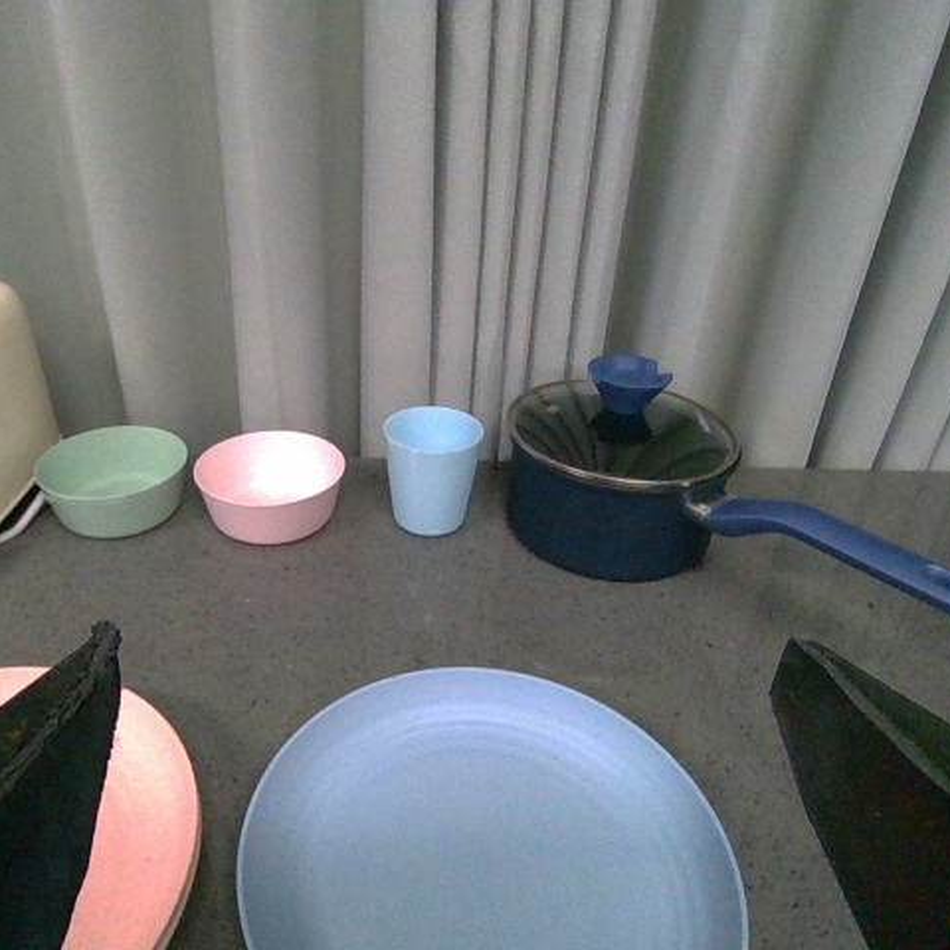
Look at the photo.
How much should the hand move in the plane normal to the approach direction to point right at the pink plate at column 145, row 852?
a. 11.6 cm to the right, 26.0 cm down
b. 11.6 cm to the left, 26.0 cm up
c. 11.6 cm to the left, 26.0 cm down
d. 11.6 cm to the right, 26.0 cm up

c

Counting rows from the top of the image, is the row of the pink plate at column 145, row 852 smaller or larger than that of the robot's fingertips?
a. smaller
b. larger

b

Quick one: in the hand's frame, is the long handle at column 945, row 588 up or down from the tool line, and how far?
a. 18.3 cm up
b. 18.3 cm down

b

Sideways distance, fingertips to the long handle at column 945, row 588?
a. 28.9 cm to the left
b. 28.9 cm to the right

b

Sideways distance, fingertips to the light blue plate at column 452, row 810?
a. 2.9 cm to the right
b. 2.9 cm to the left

a

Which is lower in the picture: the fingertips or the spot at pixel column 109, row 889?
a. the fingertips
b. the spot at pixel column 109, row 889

b

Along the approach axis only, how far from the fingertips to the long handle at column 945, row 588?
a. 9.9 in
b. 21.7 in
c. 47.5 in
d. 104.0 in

a

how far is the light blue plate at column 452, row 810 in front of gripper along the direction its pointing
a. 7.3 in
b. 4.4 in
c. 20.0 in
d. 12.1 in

a

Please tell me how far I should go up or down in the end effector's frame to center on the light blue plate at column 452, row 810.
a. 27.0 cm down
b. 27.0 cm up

a

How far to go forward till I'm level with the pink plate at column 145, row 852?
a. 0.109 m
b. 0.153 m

b

